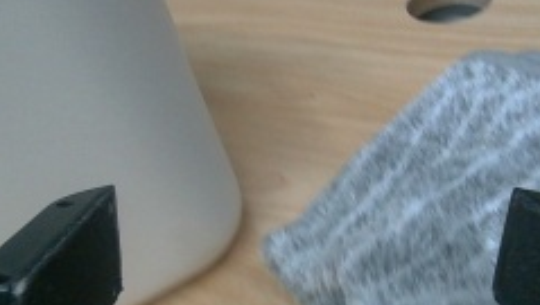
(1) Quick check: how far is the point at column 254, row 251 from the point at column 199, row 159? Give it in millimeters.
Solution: 56
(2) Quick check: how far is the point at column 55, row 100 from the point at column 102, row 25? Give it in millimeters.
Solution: 26
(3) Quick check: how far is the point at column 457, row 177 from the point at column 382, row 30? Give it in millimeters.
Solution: 158
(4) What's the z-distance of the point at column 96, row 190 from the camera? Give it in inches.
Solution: 3.7
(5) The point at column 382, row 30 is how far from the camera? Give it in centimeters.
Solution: 31.2
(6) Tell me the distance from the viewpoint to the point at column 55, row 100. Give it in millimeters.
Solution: 147
